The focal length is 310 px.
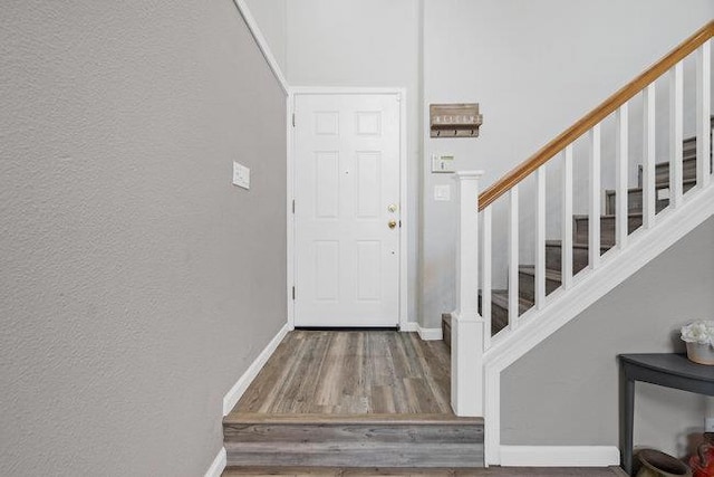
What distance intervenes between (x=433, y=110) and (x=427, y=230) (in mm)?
963

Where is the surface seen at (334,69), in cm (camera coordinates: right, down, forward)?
(-20, -145, 271)

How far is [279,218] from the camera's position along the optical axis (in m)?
2.46

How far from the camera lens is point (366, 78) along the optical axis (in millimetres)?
2699

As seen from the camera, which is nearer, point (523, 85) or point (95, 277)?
point (95, 277)

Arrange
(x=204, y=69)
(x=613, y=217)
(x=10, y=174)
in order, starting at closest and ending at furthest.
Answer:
(x=10, y=174)
(x=204, y=69)
(x=613, y=217)

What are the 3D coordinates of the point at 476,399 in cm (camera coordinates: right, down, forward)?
(53, 72, 140)

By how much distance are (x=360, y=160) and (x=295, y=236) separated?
0.87 meters

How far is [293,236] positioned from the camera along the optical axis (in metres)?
2.75

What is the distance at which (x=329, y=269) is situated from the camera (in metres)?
2.76

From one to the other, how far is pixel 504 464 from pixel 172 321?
4.90 feet

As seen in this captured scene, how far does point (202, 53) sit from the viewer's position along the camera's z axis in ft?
4.06

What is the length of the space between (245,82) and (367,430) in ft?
6.06

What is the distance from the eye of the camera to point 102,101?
75cm

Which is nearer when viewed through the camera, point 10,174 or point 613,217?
point 10,174

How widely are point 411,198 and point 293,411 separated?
1857mm

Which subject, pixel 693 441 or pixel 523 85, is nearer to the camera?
pixel 693 441

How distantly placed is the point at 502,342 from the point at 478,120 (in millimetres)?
1782

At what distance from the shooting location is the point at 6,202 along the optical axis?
54 cm

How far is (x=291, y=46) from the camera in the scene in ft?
8.84

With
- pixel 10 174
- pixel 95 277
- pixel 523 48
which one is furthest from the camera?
pixel 523 48

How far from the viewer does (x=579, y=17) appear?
2555 mm

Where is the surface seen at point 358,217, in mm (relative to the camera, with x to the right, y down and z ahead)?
(15, -184, 2738)
